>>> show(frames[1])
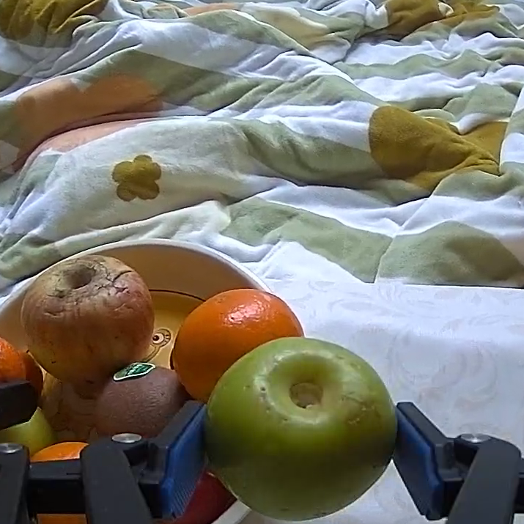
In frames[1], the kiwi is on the left.
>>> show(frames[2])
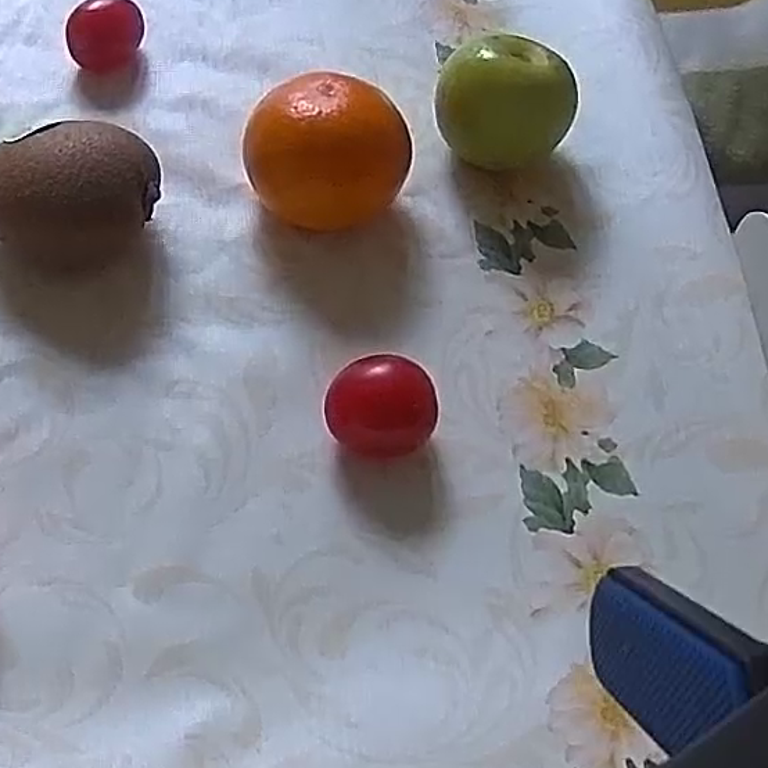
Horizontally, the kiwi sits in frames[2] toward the left.
